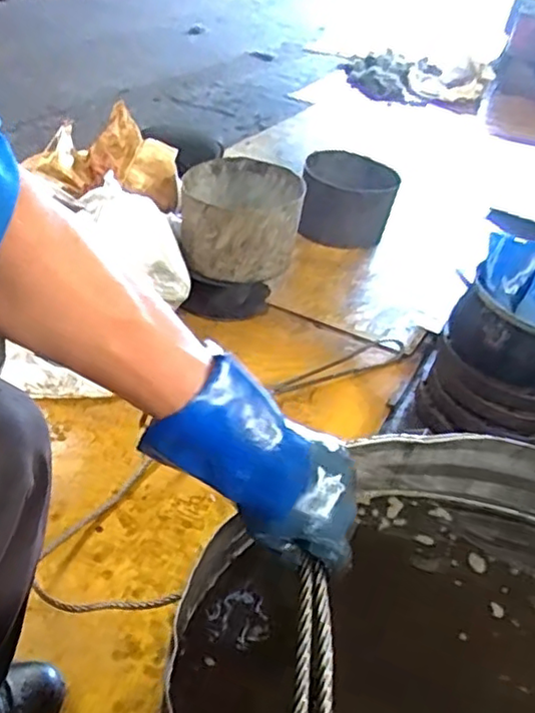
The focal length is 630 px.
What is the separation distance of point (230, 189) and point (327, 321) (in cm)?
43.1

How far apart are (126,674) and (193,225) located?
38.62 inches

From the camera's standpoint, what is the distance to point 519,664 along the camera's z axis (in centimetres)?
56.6

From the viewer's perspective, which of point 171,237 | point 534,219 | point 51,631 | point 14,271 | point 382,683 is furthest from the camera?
point 534,219

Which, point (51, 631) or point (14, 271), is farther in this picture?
point (51, 631)

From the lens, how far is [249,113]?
280.3 cm

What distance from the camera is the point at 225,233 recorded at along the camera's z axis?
146.0 centimetres

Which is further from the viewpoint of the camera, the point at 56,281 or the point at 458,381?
the point at 458,381

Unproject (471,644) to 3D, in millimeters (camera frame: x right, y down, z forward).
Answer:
(174, 257, 575)

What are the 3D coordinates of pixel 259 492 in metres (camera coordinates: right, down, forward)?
(-0.009, 0.102, 0.463)

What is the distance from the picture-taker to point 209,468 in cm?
46.3

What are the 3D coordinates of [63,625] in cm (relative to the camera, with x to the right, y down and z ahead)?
(-29.9, 39.6, 84.8)

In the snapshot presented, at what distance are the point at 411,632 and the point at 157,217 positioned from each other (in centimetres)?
112.9

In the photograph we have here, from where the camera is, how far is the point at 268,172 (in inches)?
64.02

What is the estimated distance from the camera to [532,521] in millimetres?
725

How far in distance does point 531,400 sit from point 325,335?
0.53m

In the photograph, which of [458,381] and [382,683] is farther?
[458,381]

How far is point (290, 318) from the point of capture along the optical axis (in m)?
1.65

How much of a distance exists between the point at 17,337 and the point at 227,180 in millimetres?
1293

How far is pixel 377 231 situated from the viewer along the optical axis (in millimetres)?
1889

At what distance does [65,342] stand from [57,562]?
67.1 centimetres

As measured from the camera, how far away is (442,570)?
0.64 meters

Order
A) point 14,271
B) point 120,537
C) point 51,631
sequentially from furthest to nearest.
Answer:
point 120,537
point 51,631
point 14,271
